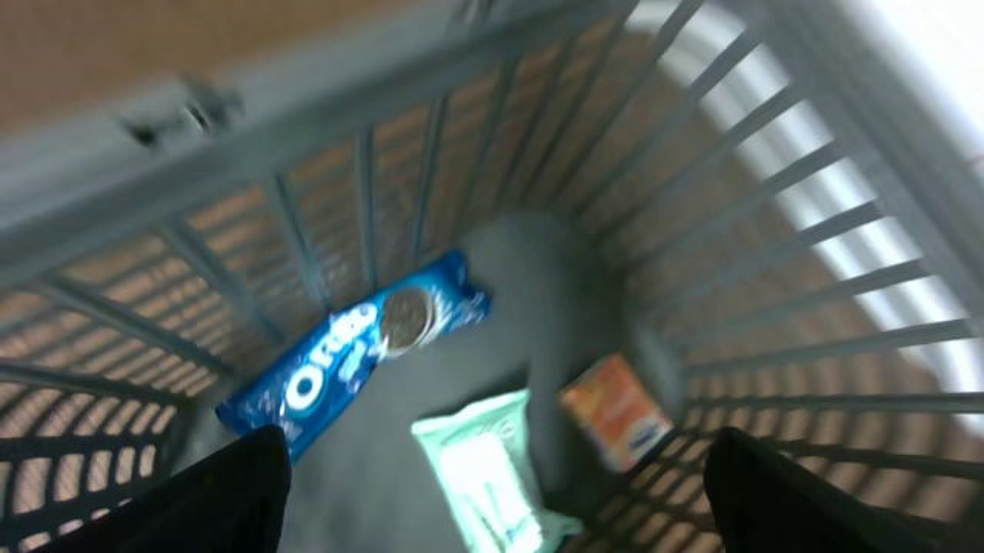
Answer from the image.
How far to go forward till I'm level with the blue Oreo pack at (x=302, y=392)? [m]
Approximately 0.201 meters.
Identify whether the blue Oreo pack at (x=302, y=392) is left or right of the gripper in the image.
That's left.
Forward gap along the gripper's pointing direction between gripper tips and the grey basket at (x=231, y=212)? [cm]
Looks like 9.9 centimeters.
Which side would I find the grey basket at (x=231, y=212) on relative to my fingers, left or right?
My answer: left.
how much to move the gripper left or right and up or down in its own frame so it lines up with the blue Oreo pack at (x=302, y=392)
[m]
You'd move 0.133 meters left and 0.149 meters down.
